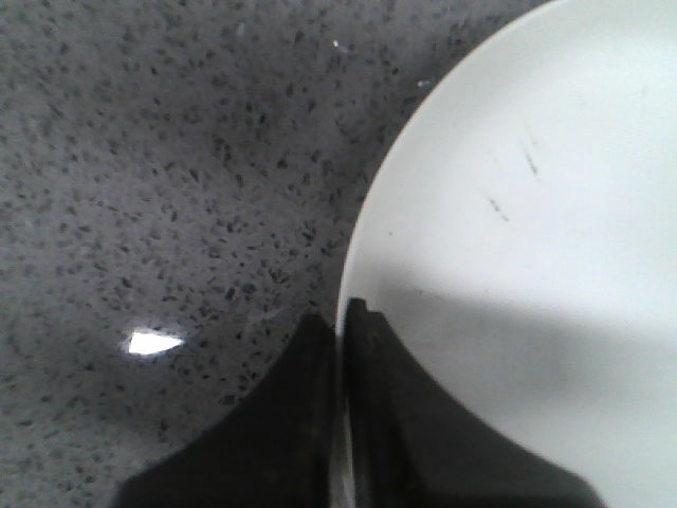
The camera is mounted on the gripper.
Looking at this photo, what's the depth of the spot at pixel <340, 262>? Use cm. Reply in plain English. The spot at pixel <340, 262> sits 14.1 cm from the camera.
I want to know how far the spot at pixel <143, 28> is from the camera. Use cm. Reply in plain English. The camera depth at the spot at pixel <143, 28> is 13.7 cm.
The spot at pixel <35, 124> is how far from the camera? Use cm. Reply in plain English. From the viewpoint of this photo, the spot at pixel <35, 124> is 13.6 cm away.
How far back from the lens is the spot at pixel <502, 218>? Use cm. Reply in plain English. The spot at pixel <502, 218> is at a depth of 14.5 cm.
